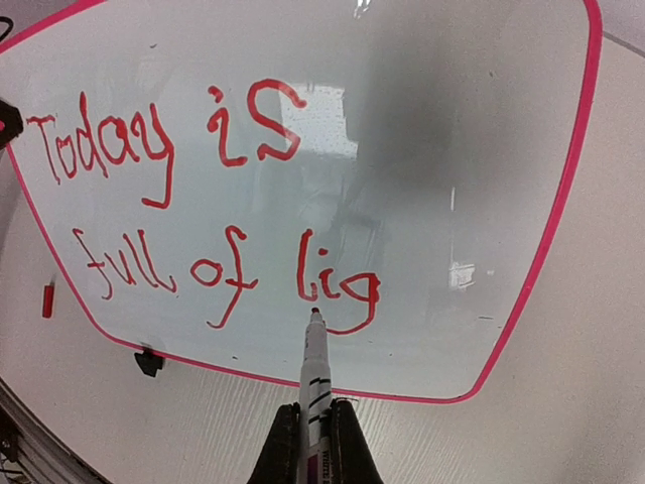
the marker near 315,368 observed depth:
10.7 cm
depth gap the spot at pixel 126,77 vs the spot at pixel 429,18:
3.6 cm
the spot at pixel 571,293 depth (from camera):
24.8 cm
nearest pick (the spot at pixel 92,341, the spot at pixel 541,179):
the spot at pixel 541,179
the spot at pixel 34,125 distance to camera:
16.8 cm
